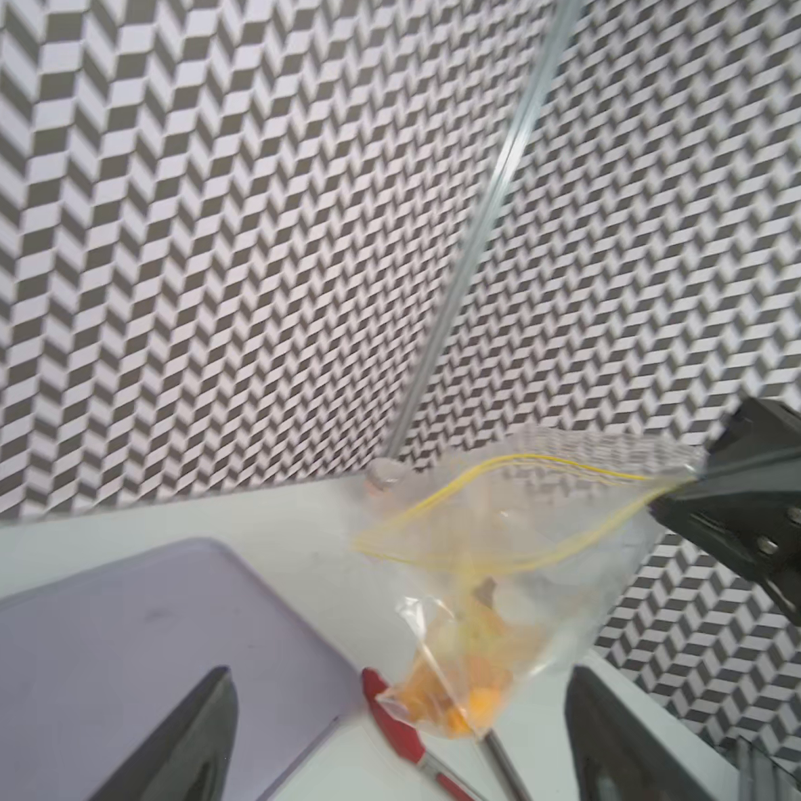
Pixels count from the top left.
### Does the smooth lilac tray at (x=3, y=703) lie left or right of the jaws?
Left.

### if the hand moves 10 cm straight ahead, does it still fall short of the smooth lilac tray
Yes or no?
Yes.

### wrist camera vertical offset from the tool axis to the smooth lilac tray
23.8 cm down.

